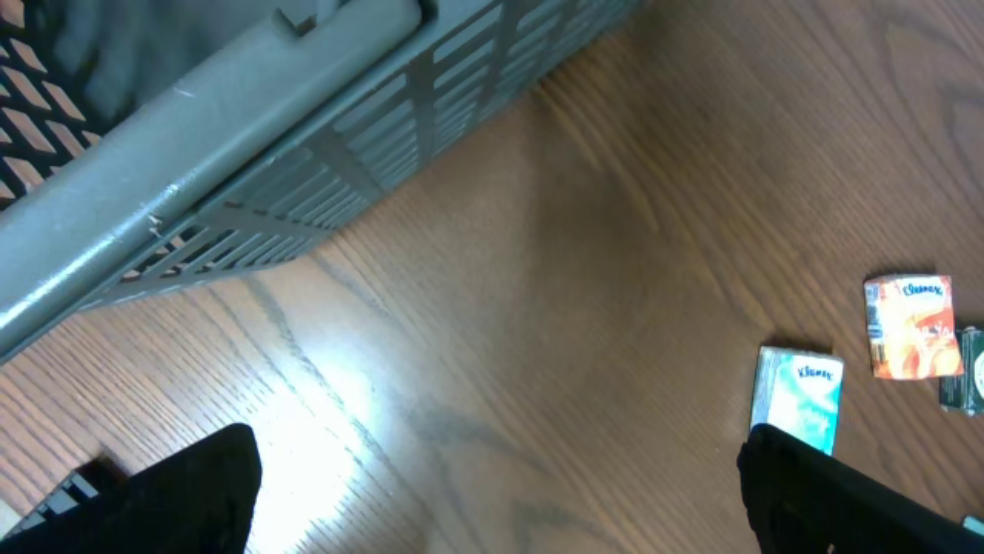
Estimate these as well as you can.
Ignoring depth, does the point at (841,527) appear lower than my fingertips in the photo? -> Yes.
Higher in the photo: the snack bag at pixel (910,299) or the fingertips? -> In the photo, the snack bag at pixel (910,299) appears higher than the fingertips.
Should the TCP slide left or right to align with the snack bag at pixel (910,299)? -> I'd say right.
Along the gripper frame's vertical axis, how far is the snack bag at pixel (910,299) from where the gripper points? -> It's 9.7 cm down.
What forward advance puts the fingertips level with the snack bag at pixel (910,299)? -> Approx. 24.2 cm.
